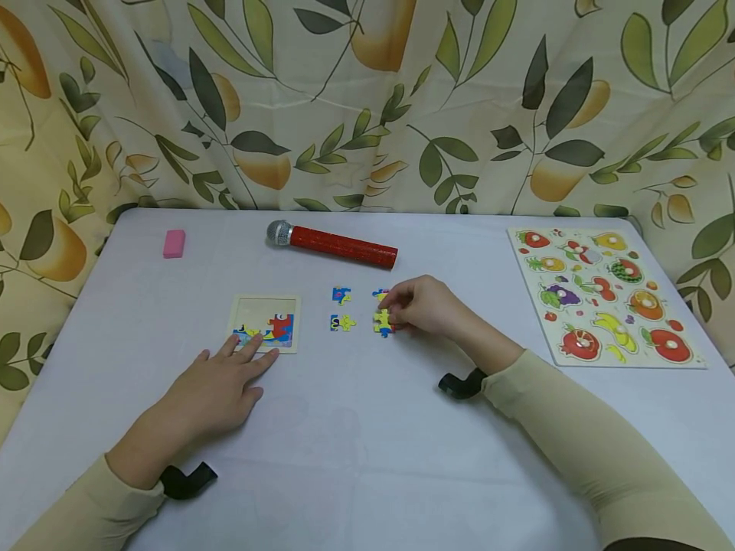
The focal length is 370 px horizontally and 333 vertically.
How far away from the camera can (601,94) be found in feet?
1.83

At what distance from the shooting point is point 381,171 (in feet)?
2.08

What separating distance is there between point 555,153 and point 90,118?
0.76 metres

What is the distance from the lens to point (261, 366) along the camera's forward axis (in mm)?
491

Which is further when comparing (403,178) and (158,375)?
(403,178)

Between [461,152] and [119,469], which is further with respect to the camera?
[461,152]

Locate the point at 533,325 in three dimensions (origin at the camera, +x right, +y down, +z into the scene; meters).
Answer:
(0.256, 0.086, 0.600)

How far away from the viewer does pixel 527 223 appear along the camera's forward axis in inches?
29.25

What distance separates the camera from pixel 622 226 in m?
0.76

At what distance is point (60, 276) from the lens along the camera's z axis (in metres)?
0.50

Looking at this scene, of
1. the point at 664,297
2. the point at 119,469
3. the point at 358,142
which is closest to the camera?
the point at 119,469

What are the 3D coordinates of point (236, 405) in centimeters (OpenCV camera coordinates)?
(-15.5, 17.0, 41.7)

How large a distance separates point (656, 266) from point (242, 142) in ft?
2.48

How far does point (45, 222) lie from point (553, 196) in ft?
2.71

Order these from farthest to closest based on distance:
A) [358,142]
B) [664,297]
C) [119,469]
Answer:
[664,297]
[358,142]
[119,469]

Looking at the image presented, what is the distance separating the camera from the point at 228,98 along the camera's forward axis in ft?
1.68

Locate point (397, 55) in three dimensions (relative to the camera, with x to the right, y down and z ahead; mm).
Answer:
(38, -323, 492)

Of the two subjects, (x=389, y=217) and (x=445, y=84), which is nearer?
(x=445, y=84)

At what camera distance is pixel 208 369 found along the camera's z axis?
42.6 cm

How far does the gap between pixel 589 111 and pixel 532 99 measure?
0.331 ft

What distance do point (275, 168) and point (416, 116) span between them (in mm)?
242

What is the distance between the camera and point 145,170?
0.63 metres

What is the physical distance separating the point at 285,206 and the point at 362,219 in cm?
15.2
